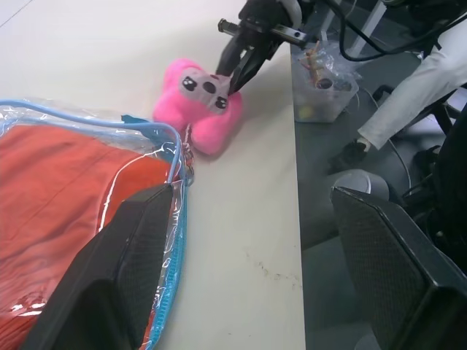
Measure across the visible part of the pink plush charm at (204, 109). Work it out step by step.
True size ≈ 8.3 cm
Edges: (162, 91), (236, 124)
Apparent size = sqrt((236 - 162)^2 + (124 - 91)^2) = 81 px
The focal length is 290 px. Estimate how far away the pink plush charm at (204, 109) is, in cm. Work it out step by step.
Distance = focal length * true size / apparent size = 290 * 8.3 / 81 = 29.7 cm
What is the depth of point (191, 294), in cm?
21.9
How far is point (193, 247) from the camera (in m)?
0.241
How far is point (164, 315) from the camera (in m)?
0.195
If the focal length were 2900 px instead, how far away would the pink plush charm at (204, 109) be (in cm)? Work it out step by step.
Distance = focal length * true size / apparent size = 2900 * 8.3 / 81 = 297.2 cm
